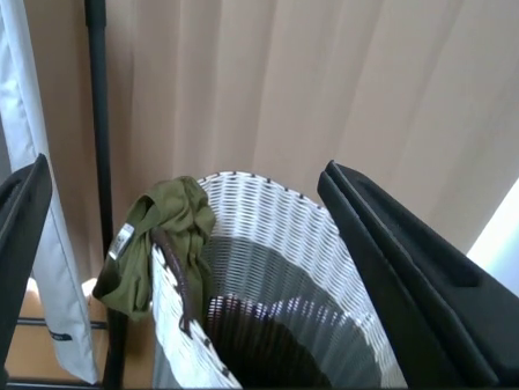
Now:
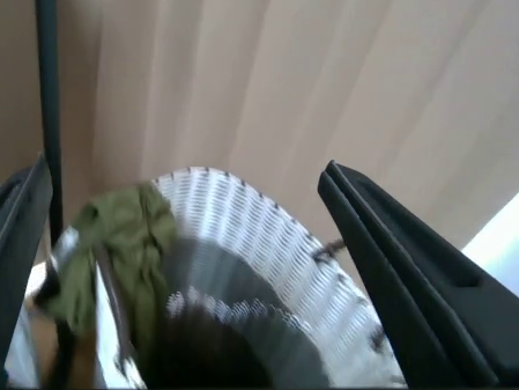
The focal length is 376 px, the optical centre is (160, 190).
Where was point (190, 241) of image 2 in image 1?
[224, 240]
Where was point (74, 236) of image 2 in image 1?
[129, 229]
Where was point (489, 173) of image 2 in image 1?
[498, 152]
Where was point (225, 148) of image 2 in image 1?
[249, 157]
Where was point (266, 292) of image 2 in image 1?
[301, 281]
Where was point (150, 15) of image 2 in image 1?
[176, 43]
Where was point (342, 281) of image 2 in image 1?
hidden
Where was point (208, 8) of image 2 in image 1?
[224, 32]
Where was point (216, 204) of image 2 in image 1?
[246, 204]
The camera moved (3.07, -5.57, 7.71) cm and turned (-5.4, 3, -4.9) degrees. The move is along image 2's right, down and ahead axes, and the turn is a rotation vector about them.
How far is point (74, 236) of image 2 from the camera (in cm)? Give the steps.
In image 1: (129, 229)
Lens distortion: small
With the camera's turn undone = (129, 229) rotated by (5.4, -3, 4.9) degrees = (108, 190)
Shift in y = 190 − 236 = -46 px
Pixels from centre = 190 − 190 = 0 px
Depth = (focal length × move down − pixels from centre × move ahead) ÷ shift = (376 × (-5.57) − 0 × 7.71) ÷ (-46) = (-2094.32 − 0) ÷ (-46) = -2094.32 ÷ (-46) = 45.5 cm
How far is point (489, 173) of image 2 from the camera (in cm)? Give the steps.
In image 1: (498, 152)
Lens distortion: too large to triangulate
Depth by eye ≈ 66.5 cm
